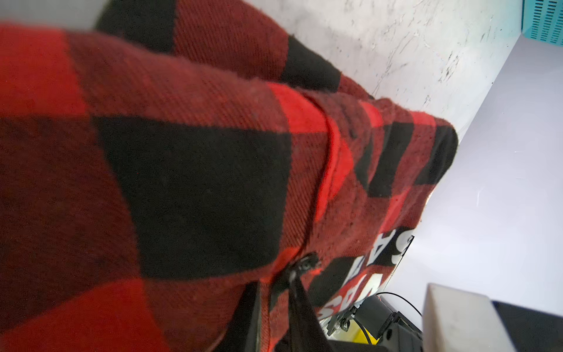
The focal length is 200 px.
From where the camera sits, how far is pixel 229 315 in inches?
3.08

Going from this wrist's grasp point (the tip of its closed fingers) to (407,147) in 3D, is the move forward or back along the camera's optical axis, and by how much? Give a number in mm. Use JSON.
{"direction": "forward", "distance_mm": 21}

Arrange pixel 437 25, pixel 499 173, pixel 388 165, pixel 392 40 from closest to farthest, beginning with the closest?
pixel 388 165 < pixel 392 40 < pixel 437 25 < pixel 499 173

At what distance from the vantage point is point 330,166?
7.3 centimetres

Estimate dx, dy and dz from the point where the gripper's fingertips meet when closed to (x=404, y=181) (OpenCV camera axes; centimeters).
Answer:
(8.2, -4.6, 3.2)

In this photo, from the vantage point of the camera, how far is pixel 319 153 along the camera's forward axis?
70mm

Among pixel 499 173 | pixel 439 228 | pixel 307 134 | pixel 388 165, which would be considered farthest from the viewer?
pixel 439 228

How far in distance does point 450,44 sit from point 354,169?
22.0cm

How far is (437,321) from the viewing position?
8.1 centimetres

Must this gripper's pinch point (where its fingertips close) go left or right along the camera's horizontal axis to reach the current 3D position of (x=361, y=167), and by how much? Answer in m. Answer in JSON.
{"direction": "right", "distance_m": 0.038}

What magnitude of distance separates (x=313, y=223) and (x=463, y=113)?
445mm

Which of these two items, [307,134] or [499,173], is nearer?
[307,134]

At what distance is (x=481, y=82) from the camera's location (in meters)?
0.35

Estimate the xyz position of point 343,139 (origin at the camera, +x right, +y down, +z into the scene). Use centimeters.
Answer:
(2.5, -1.2, 7.5)

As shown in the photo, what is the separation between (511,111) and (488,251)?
316mm

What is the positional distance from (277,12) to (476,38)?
11.87 inches

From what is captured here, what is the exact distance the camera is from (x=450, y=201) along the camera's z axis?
52.6cm

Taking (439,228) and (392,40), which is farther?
(439,228)

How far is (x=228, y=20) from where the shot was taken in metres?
0.06

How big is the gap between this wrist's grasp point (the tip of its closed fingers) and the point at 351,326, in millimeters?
443

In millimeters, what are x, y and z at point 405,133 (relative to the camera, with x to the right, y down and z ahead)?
(70, -21, 110)

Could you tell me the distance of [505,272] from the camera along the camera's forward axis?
1.585 feet

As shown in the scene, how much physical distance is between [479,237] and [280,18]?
0.70 m

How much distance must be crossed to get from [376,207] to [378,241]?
4.9 centimetres

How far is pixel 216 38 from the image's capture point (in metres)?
0.06

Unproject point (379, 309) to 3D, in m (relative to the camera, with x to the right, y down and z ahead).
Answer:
(0.219, 0.274, 0.425)

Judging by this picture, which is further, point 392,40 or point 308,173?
point 392,40
